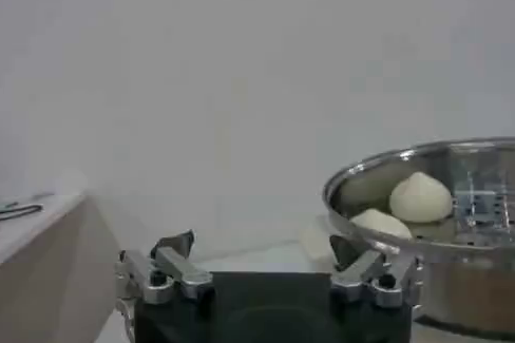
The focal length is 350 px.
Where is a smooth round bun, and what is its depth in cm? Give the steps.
Location: (420, 202)
Opposite edges: (421, 172), (421, 222)
Apparent span = 222 - 172 = 50 px
Actual span ≈ 6.3 cm
Distance = focal length * actual span / apparent span = 350 * 6.3 / 50 = 44.1 cm
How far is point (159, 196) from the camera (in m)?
0.769
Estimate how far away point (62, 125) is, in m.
0.744
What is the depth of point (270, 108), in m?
0.712
